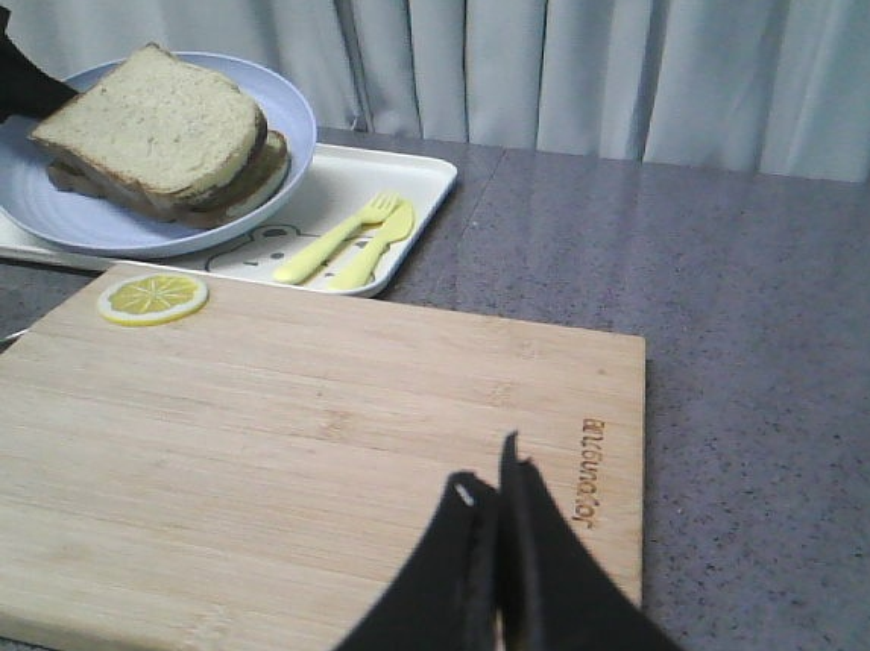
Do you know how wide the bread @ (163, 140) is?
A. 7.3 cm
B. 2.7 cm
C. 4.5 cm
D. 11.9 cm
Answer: D
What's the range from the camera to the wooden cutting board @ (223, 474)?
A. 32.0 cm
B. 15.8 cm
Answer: A
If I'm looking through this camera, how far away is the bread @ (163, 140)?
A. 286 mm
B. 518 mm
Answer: B
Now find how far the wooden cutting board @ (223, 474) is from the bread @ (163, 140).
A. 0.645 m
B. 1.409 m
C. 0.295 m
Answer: C
